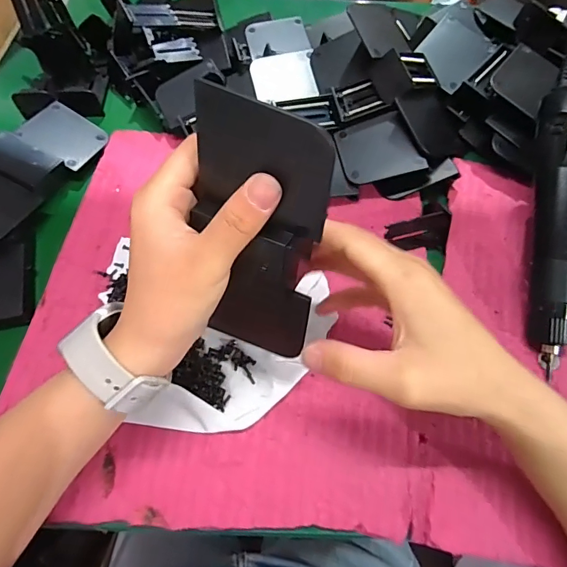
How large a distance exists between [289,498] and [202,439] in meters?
0.07

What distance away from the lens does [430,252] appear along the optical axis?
37.3cm

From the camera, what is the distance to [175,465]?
0.31m

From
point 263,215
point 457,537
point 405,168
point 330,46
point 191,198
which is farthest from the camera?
point 330,46

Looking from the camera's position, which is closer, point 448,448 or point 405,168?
point 448,448

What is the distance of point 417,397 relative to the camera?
206mm

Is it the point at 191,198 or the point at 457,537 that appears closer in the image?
the point at 191,198

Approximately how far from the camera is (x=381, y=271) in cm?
21.6

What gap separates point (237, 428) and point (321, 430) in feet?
0.20

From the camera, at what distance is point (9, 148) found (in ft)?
1.24

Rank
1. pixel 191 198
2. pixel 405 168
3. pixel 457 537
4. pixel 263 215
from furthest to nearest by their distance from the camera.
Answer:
pixel 405 168 > pixel 457 537 > pixel 191 198 > pixel 263 215

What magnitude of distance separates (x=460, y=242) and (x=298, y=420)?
0.21 m

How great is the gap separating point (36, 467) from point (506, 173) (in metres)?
0.43

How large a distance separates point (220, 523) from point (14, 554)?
114mm

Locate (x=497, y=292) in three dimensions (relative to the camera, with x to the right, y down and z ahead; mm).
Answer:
(182, 6, 355)

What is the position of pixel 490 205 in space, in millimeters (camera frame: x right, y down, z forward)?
(197, -75, 387)

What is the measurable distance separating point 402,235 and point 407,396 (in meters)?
0.18

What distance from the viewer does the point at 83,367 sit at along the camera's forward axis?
0.750 feet

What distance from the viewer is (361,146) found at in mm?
374

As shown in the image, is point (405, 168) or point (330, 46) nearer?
point (405, 168)

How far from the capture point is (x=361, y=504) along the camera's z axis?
0.30m

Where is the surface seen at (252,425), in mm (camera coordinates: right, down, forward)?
(-21, 98, 317)

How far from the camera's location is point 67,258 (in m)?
0.38
